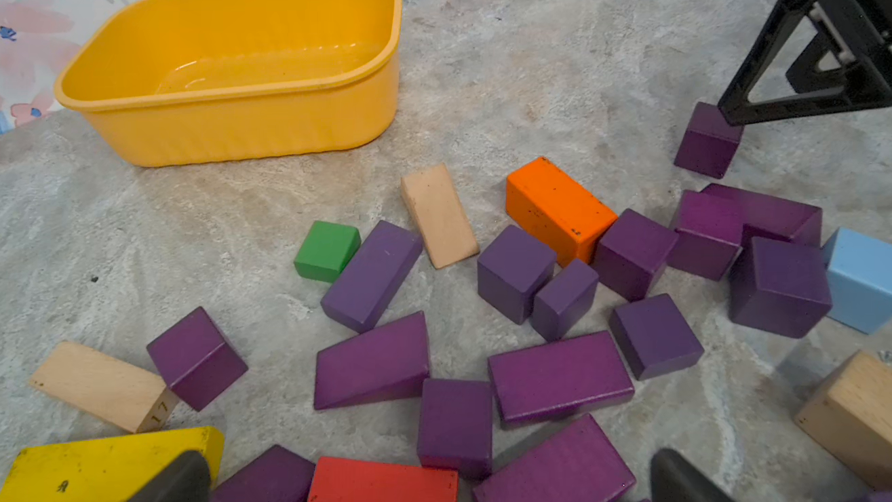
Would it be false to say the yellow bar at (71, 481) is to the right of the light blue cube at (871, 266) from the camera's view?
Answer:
Yes.
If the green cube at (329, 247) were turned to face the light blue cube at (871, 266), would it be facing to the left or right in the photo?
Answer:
Right.
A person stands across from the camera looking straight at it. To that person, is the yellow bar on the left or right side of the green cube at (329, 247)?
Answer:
Right.
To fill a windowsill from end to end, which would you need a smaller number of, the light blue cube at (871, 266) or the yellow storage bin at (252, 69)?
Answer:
The yellow storage bin.
